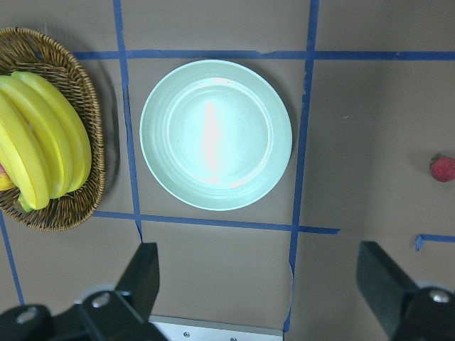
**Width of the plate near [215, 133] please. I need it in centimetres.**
19.6 cm

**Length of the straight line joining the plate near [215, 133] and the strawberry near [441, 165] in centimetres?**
28.1 cm

